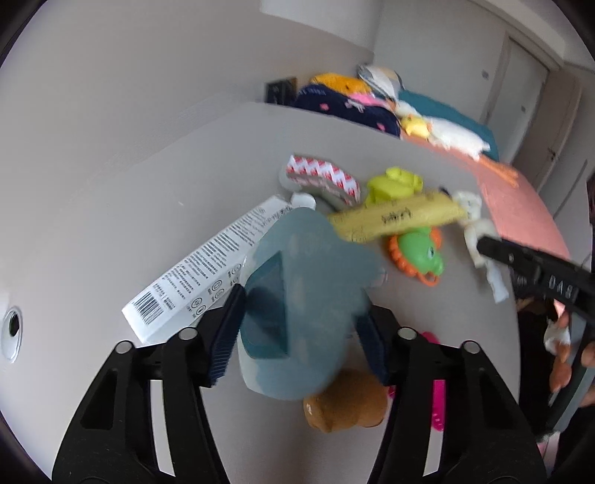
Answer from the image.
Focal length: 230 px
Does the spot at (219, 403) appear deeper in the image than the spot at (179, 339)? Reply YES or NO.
YES
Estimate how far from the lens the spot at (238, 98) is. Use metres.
about 0.394 metres
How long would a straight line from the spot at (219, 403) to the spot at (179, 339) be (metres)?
about 0.067 metres
